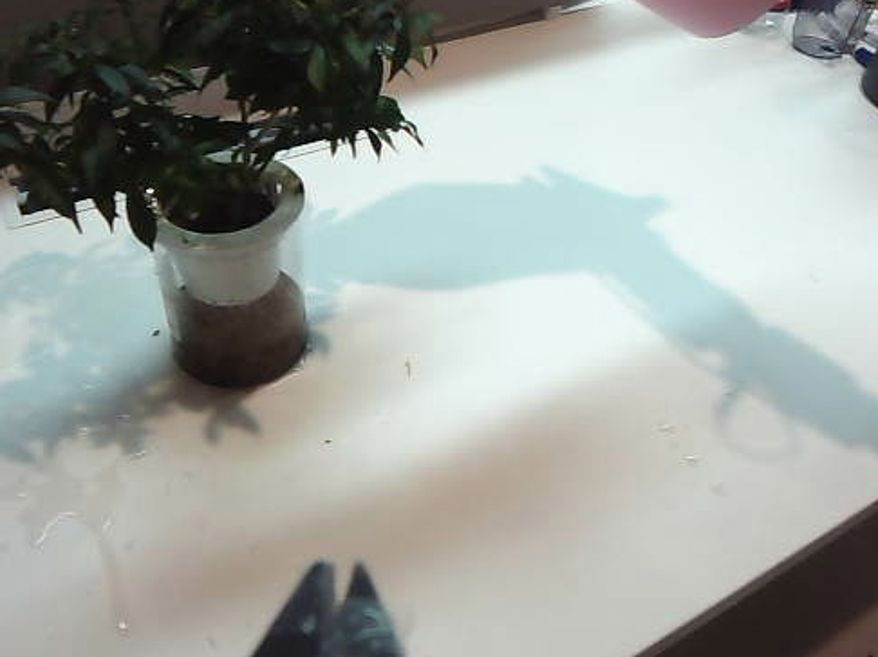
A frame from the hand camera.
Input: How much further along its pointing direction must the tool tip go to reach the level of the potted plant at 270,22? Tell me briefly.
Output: Roughly 346 millimeters.
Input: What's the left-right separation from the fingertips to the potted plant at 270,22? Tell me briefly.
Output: 68 millimeters left, approximately.
